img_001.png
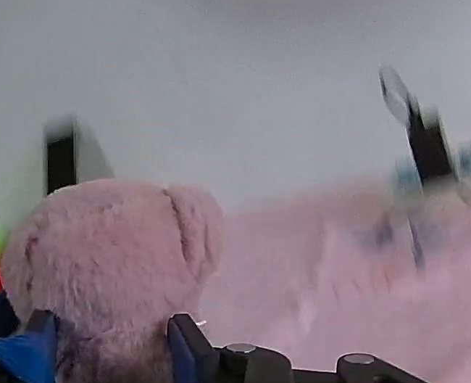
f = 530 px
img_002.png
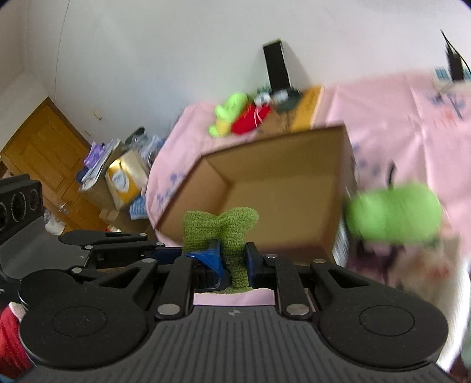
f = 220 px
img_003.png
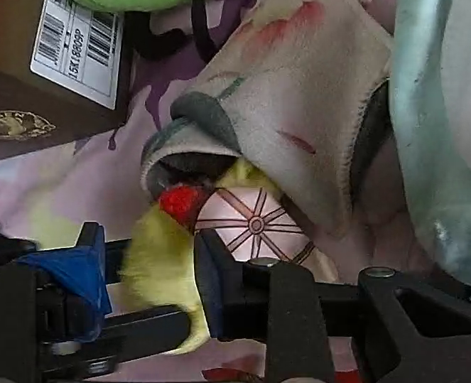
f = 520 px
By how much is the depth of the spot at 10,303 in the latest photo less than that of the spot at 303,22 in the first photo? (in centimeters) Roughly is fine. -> 58 cm
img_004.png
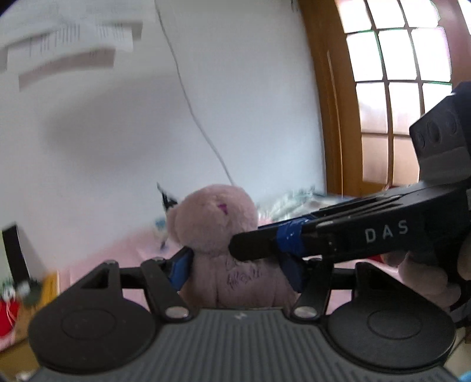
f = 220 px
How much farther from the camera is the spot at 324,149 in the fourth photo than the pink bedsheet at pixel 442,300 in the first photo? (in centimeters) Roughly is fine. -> 92 cm
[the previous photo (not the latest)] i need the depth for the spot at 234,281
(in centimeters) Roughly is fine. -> ~10 cm
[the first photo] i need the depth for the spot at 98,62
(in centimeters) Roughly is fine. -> ~74 cm
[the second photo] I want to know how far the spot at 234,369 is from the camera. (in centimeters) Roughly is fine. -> ~4 cm
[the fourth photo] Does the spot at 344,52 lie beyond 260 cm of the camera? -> nope
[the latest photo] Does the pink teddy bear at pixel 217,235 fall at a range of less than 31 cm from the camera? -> yep
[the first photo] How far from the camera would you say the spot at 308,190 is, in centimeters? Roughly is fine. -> ~74 cm
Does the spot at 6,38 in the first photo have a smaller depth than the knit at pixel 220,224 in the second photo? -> nope
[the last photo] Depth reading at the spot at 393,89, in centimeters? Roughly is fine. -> ~98 cm
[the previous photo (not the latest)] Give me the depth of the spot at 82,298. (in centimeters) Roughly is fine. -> ~10 cm
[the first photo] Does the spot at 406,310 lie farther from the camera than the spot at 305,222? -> nope
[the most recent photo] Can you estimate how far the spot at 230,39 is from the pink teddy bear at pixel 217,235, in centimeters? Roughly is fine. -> ~92 cm
